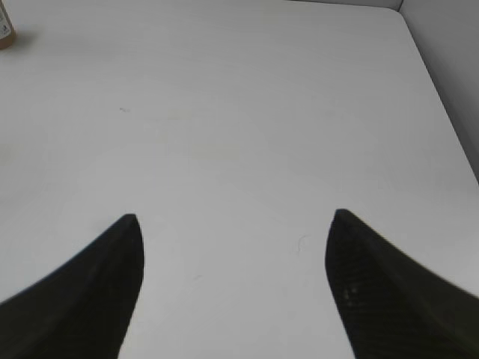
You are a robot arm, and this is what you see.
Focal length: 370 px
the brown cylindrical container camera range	49cm
